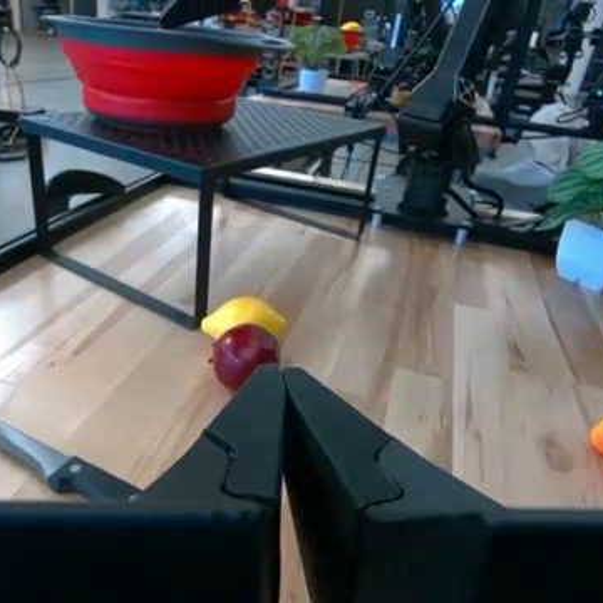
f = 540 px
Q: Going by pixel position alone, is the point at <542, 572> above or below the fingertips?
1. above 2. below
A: 2.
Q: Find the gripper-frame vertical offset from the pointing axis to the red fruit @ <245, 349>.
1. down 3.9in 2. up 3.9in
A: 1.
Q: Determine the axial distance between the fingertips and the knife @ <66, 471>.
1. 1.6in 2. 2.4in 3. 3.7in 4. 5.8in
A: 4.
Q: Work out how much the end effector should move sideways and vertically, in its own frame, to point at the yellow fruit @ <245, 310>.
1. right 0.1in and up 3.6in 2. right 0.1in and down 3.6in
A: 2.
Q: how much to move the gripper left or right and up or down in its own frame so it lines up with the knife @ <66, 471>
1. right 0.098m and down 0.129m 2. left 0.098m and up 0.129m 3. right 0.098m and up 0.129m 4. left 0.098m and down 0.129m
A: 4.
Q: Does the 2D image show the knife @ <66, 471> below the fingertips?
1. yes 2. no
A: 1.
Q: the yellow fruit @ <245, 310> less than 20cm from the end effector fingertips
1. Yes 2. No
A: 2.
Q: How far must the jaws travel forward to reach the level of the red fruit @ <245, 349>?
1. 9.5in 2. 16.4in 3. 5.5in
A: 1.
